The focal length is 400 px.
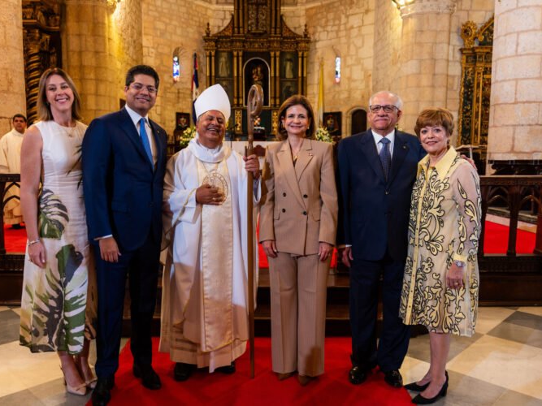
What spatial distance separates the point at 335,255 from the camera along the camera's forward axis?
4706 millimetres

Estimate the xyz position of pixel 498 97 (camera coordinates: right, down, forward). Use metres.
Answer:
(3.72, -1.73, 6.54)

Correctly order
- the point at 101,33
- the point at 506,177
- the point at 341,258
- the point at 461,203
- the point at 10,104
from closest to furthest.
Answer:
the point at 461,203, the point at 341,258, the point at 506,177, the point at 10,104, the point at 101,33

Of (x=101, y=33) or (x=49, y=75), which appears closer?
(x=49, y=75)

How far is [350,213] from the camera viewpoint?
8.24ft

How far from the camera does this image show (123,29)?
10954 mm

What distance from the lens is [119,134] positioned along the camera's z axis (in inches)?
87.3

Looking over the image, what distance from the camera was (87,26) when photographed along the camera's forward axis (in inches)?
360

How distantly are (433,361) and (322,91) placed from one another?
768 cm

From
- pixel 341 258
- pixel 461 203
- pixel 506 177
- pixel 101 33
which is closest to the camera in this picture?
pixel 461 203

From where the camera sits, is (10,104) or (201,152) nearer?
(201,152)

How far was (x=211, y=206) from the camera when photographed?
2.50m

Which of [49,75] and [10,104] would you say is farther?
[10,104]

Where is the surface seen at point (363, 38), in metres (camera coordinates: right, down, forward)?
(3.20, -5.69, 13.78)

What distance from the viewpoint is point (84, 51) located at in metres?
9.18

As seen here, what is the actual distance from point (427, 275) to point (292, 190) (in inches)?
35.8

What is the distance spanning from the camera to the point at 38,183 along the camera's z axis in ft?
7.31

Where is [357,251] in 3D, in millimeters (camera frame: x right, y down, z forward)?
(537, 299, 2466)

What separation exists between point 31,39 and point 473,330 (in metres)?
10.0

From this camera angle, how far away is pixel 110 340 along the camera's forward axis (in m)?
2.32

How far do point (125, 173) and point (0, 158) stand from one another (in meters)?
4.78

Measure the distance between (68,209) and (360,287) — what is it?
5.93 ft

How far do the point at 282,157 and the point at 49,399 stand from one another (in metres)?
2.01
